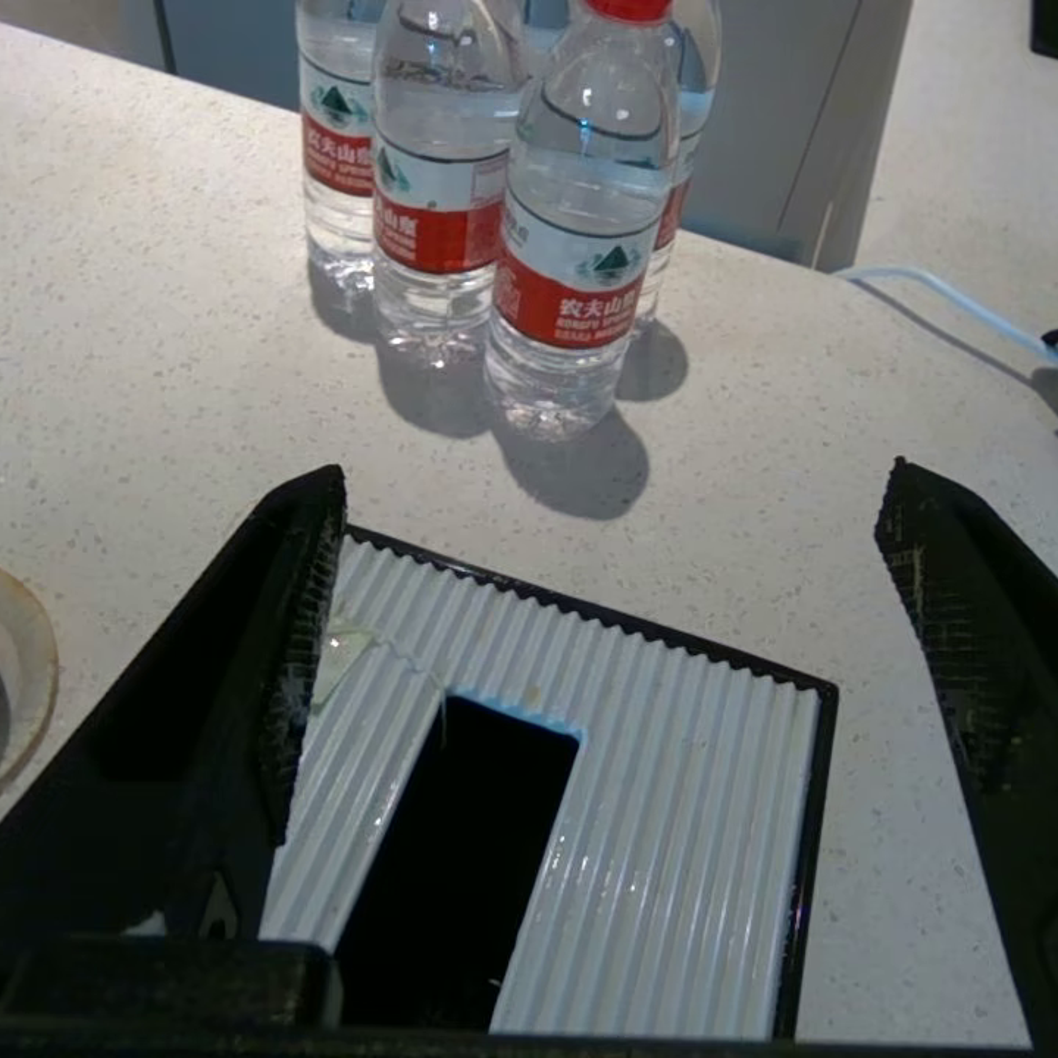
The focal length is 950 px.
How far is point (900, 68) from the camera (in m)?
0.69
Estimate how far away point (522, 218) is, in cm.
35.9
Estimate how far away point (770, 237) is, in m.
1.69
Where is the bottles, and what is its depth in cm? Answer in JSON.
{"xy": [570, 222], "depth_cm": 34.8}
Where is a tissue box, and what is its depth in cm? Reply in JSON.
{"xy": [556, 823], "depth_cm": 18.3}
